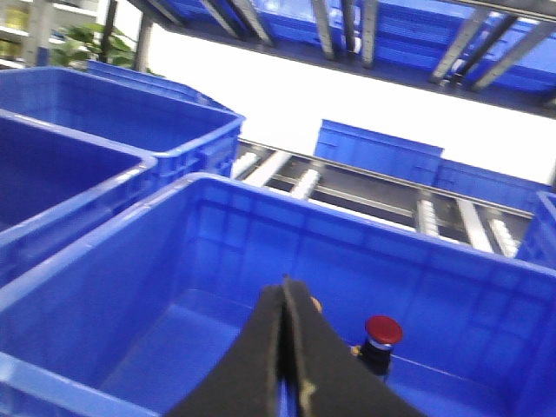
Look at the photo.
**Question:** Would you say the red button is narrower than 1.4 cm? (yes/no)
**Answer:** No.

**Question:** Which horizontal direction does the deep blue ribbed plastic crate @ <118, 323> take toward the red button in this image, right or left?
**Answer:** Right.

